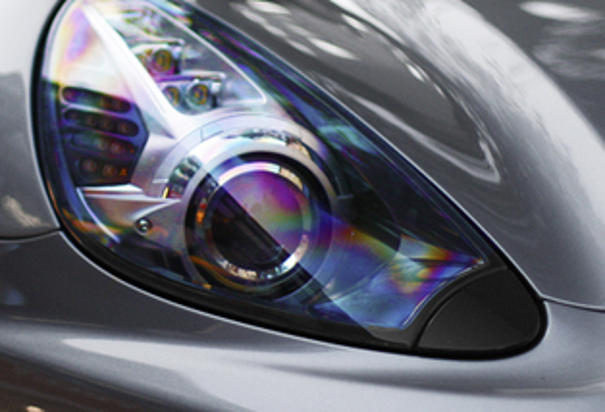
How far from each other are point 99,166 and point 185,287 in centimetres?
16

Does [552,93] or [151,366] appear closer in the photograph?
[151,366]

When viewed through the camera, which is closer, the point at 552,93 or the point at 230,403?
the point at 230,403

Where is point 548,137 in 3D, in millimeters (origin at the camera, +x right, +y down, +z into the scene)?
(230, -65, 1378)

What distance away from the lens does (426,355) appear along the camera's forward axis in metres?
1.23

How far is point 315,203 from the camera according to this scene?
1327mm

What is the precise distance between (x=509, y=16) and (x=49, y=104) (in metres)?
0.50

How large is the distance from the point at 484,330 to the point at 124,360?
31 centimetres

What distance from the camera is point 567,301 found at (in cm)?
125

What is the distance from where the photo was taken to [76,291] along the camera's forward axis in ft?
4.14

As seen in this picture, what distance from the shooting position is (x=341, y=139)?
4.46ft

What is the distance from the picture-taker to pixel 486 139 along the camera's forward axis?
4.52 feet

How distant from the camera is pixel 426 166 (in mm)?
1339

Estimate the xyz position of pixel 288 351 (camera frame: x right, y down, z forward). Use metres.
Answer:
(-0.01, 0.12, 1.21)

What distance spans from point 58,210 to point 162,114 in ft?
0.47

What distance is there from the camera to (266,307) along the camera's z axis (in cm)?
126

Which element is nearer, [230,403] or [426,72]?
[230,403]

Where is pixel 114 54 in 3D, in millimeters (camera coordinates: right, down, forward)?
(-187, -150, 1423)

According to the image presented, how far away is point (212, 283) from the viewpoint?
4.17ft

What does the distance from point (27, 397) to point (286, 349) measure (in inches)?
8.8

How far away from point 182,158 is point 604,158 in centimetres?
39
